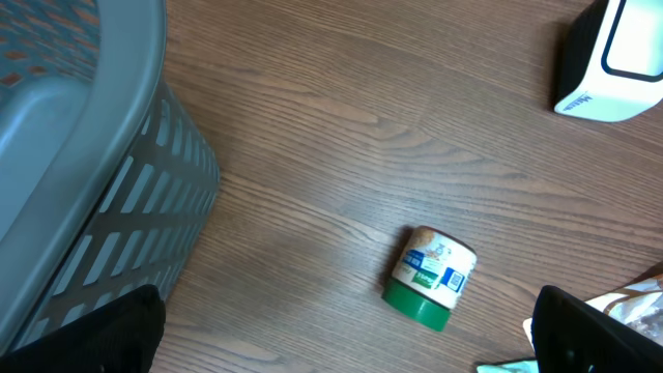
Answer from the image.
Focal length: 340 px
Would the fingertips undershoot the jar if the gripper advanced 36 cm? True or false?
=> false
In image coordinates, must the jar move up or down to reach the grey slatted basket near (109, 169)?
=> up
which direction does the jar need to be dragged to reach the grey slatted basket near (109, 169), right or left?
=> left
